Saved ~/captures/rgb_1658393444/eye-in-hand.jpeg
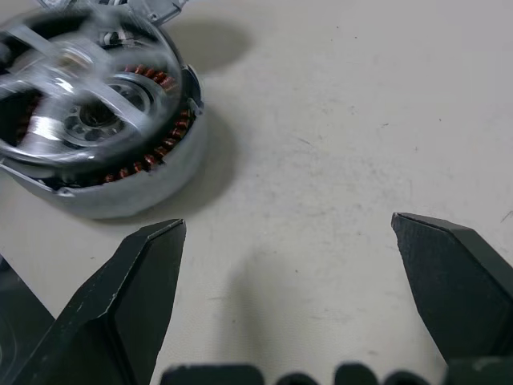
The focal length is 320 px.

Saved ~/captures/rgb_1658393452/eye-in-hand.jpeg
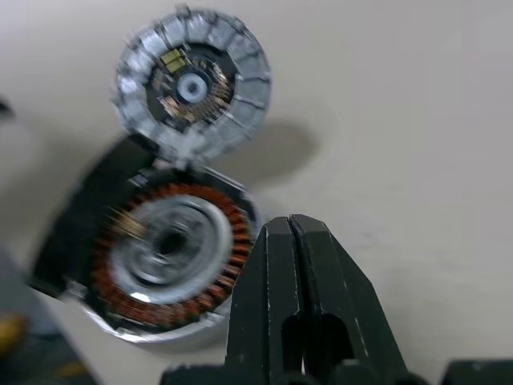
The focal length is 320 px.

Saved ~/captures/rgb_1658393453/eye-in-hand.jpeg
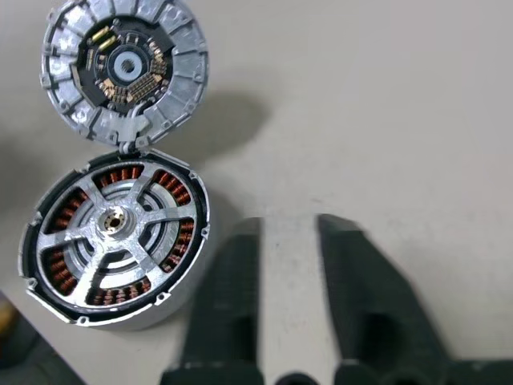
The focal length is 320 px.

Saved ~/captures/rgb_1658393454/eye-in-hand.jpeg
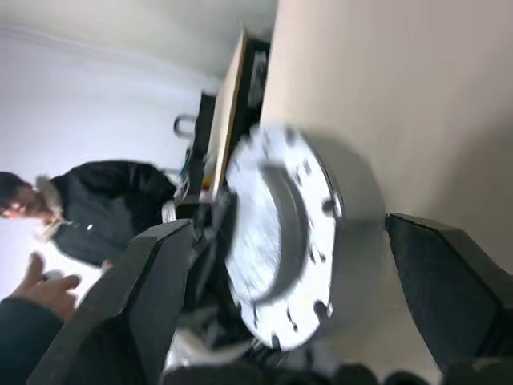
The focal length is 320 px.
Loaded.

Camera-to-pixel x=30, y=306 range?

approx. 37.8cm

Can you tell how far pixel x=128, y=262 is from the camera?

approx. 6.9cm

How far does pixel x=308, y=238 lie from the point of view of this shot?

approx. 10.3cm

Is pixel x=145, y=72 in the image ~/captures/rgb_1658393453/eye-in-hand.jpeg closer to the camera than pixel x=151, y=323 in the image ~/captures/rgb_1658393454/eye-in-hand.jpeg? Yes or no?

no

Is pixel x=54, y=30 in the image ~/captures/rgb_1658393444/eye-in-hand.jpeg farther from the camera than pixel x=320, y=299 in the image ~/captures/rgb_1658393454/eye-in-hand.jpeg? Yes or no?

yes

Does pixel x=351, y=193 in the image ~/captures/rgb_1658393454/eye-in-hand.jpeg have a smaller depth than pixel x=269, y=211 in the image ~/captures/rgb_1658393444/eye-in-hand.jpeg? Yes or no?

yes

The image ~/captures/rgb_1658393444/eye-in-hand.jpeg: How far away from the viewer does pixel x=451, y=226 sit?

approx. 8.0cm

